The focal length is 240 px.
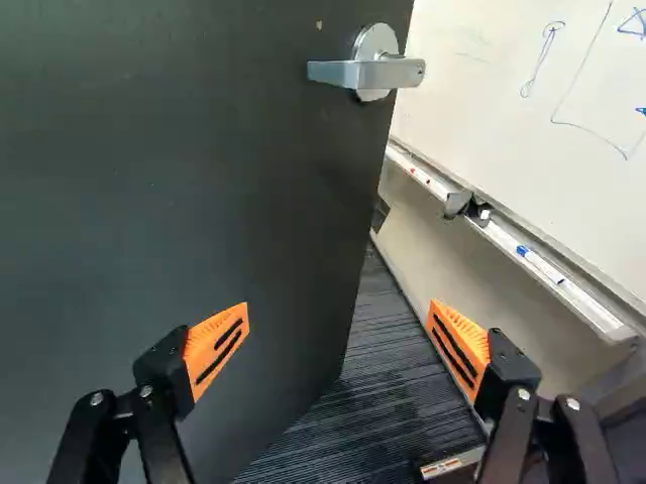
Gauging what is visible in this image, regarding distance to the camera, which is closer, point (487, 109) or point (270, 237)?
point (270, 237)

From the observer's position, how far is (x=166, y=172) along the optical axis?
0.666 ft

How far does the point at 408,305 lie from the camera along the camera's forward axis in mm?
1266

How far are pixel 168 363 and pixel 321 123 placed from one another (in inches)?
11.16

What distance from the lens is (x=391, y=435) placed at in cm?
80.9

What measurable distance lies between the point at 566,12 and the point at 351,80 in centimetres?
60.4

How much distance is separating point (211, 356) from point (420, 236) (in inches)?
47.17

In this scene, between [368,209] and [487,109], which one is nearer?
[368,209]

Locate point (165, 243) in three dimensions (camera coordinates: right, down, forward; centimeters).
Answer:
(-16.2, -1.0, 23.2)

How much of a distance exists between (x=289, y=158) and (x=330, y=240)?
178mm

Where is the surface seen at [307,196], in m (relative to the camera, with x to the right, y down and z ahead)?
(-0.034, -0.081, 0.335)

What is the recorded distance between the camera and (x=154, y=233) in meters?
0.22

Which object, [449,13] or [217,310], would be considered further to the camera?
[449,13]

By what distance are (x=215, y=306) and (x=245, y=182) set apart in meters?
0.17

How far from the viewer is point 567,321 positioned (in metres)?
0.59

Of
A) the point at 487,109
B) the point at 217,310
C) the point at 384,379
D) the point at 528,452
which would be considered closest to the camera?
the point at 528,452

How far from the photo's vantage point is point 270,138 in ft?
0.83

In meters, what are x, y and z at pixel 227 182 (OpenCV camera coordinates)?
(-0.107, -0.074, 0.245)

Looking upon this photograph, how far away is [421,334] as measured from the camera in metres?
1.13

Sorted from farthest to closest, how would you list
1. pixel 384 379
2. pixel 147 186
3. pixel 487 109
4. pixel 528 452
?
pixel 384 379 > pixel 487 109 > pixel 147 186 > pixel 528 452

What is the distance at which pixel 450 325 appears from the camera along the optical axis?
147mm

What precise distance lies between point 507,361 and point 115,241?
0.29m

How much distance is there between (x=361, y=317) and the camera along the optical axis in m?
1.18
